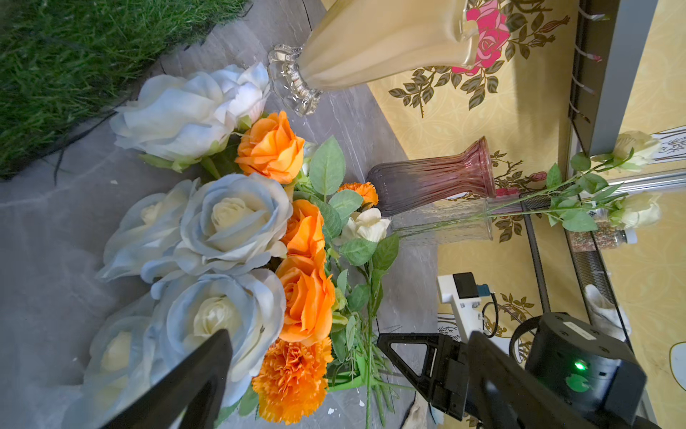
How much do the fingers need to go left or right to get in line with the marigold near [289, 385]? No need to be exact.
Left: 5 cm.
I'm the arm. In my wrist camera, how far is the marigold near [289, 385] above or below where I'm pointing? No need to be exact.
Down: 13 cm.
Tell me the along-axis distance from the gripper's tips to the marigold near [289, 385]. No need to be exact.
About 5 cm.
